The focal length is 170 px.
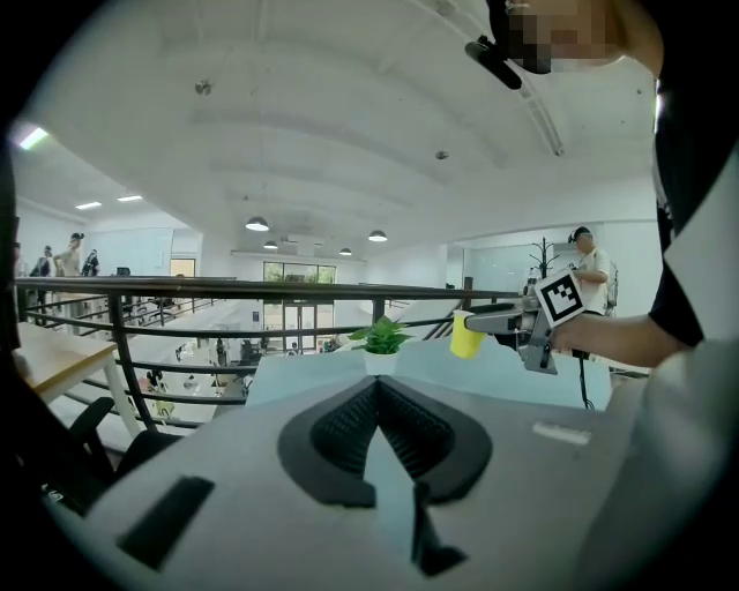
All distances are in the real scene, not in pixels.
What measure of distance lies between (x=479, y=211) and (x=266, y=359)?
4299 millimetres

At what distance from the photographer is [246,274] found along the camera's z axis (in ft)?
19.317

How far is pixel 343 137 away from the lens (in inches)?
101.27

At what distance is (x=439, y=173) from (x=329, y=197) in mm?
3048

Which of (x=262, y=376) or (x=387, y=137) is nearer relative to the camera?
(x=262, y=376)

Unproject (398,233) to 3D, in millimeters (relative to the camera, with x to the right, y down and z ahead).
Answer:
(812, -2032, 5828)

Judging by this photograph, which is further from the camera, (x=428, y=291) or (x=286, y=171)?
(x=286, y=171)

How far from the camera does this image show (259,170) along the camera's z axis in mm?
3136

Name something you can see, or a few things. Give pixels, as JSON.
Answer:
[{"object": "railing", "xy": [173, 286]}]

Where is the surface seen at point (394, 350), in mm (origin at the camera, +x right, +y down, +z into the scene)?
(56, 172, 500)

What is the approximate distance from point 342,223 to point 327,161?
9.932ft

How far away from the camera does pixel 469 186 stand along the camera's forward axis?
338.7cm

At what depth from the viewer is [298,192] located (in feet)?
13.883

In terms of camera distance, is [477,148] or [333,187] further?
[333,187]

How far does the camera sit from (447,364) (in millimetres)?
617

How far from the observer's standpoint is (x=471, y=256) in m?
5.269

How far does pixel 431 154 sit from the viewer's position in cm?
287.1

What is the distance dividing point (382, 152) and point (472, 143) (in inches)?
68.64
